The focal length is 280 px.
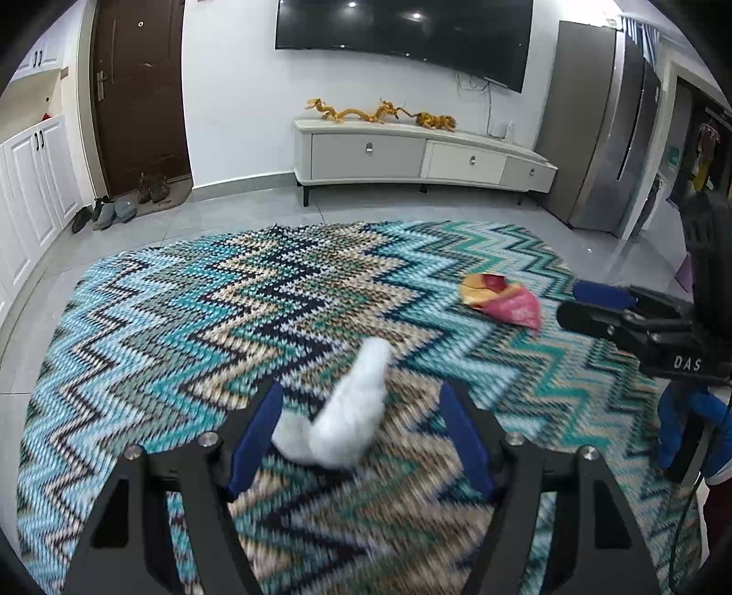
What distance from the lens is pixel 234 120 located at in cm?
109.6

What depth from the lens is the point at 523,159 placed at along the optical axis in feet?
4.67

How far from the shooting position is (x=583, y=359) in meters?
0.18

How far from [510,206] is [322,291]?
74.93 inches

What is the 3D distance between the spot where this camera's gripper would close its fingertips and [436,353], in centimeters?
7.1

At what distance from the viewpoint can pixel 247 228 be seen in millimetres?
1142

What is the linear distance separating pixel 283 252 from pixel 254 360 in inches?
4.45

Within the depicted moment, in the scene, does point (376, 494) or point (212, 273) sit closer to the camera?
point (376, 494)

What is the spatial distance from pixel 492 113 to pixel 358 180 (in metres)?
1.14

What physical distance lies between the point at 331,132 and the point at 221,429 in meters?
1.29

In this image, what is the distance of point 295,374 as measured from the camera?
0.16 metres

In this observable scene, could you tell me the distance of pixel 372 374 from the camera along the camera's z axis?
0.457ft

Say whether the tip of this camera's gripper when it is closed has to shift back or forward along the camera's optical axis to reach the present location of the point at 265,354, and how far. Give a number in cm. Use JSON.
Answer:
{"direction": "forward", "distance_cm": 3.9}

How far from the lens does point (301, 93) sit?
43.38 inches

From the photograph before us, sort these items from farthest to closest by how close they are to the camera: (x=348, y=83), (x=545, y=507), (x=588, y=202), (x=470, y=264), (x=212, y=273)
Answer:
(x=588, y=202)
(x=348, y=83)
(x=470, y=264)
(x=212, y=273)
(x=545, y=507)

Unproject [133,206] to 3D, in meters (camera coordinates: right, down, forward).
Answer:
(-1.405, -0.627, 1.213)

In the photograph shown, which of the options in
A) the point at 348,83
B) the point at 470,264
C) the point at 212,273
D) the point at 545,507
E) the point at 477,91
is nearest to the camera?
the point at 545,507

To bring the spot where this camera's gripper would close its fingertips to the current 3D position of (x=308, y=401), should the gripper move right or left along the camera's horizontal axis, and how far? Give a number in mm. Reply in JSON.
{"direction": "left", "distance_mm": 30}

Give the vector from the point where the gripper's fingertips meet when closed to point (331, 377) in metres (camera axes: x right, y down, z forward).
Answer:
(-0.018, 0.006, 0.032)

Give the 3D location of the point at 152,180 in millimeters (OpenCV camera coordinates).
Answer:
(-1386, -847, 1319)

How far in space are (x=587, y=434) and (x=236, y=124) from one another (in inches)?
64.75

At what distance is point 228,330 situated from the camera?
17.9 cm

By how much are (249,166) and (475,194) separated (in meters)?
1.44

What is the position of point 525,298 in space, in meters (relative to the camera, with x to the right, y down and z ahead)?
(0.127, -0.008, 0.192)

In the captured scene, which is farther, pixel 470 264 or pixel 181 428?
pixel 470 264

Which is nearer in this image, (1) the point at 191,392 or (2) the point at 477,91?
(1) the point at 191,392

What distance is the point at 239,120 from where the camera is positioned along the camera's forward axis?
3.627 ft
